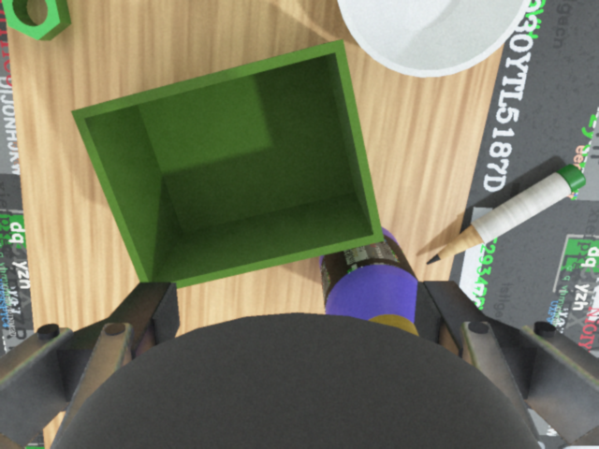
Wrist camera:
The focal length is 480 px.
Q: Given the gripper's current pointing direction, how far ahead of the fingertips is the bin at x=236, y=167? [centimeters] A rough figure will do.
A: 14
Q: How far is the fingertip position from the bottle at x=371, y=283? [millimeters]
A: 85
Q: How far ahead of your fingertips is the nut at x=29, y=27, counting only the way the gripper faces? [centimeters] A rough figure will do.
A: 13
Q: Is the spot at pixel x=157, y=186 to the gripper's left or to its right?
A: left
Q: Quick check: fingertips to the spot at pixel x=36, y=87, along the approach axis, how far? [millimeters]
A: 146
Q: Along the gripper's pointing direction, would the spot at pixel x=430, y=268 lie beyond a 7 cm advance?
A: Yep.
